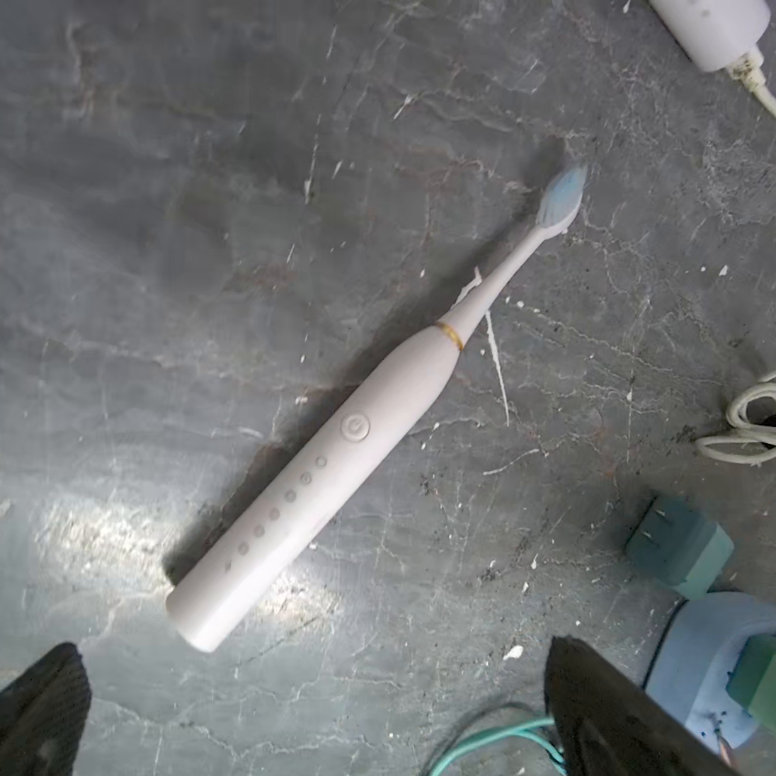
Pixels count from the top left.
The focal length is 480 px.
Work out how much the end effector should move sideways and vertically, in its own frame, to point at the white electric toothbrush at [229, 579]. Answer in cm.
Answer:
3.1 cm left, 3.4 cm down
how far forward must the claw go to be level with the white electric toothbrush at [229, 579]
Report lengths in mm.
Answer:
57 mm
